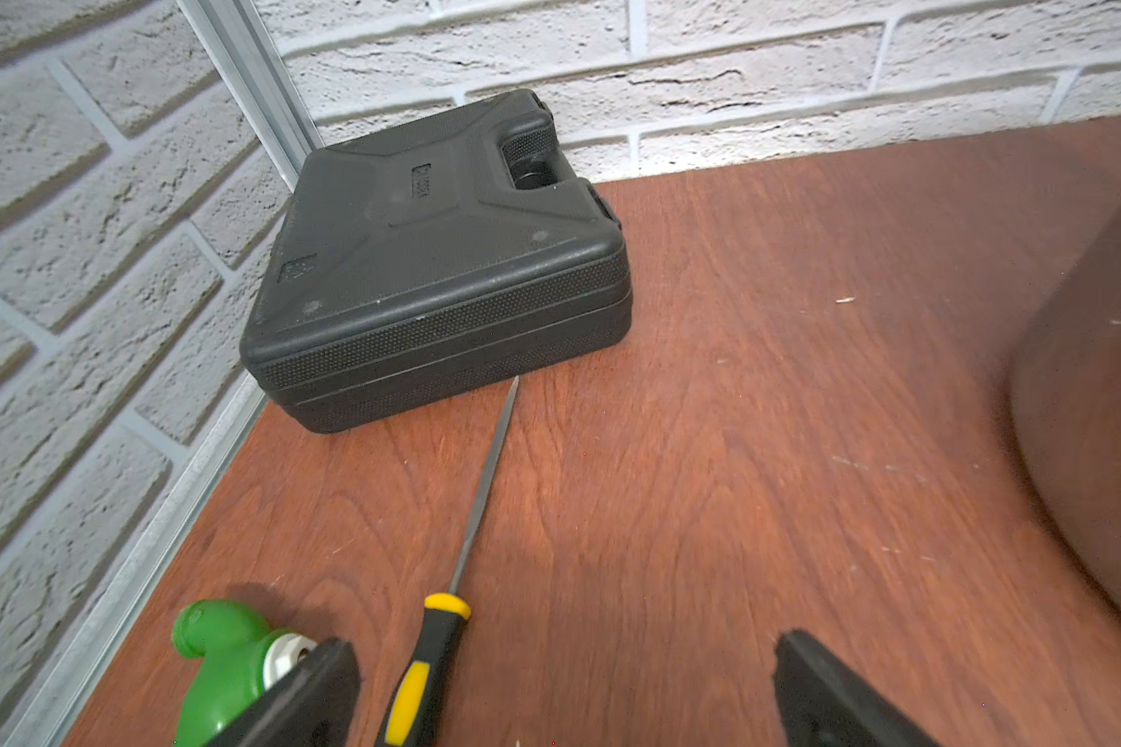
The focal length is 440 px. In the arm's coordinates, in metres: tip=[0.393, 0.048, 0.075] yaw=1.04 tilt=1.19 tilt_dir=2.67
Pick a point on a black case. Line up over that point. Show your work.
Black case: at (450, 270)
Going straight down, the gripper lands at: (600, 705)
Gap right in the picture ≈ -0.056 m
Gap up in the picture ≈ 0.153 m
Picture right, in the arm's axes = (cos(yaw), sin(yaw)) = (cos(1.04), sin(1.04)) = (0.506, 0.862)
Picture up, in the arm's axes = (-sin(yaw), cos(yaw)) = (-0.862, 0.506)
Move = gap right × picture right + gap up × picture up = -0.056 × (0.506, 0.862) + 0.153 × (-0.862, 0.506) = (-0.160, 0.029) m
New position = tip + move = (0.393, 0.048) + (-0.160, 0.029) = (0.233, 0.077) m
Length of the move = √((-0.160)² + 0.029²) = 0.163 m
Lined up already (within 0.02 m)? 0.163 ≥ 0.02, so no
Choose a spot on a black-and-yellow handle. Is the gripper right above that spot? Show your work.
Black-and-yellow handle: at (406, 734)
Going straight down, the gripper lands at: (600, 705)
Gap right in the picture ≈ -0.061 m
Gap up in the picture ≈ -0.008 m
Picture right, in the arm's axes = (cos(yaw), sin(yaw)) = (cos(1.04), sin(1.04)) = (0.506, 0.862)
Picture up, in the arm's axes = (-sin(yaw), cos(yaw)) = (-0.862, 0.506)
Move = gap right × picture right + gap up × picture up = -0.061 × (0.506, 0.862) + (-0.008) × (-0.862, 0.506) = (-0.024, -0.057) m
New position = tip + move = (0.393, 0.048) + (-0.024, -0.057) = (0.369, -0.009) m
Length of the move = √((-0.024)² + (-0.057)²) = 0.062 m
Lined up (within 0.02 m)? 0.062 ≥ 0.02, so no
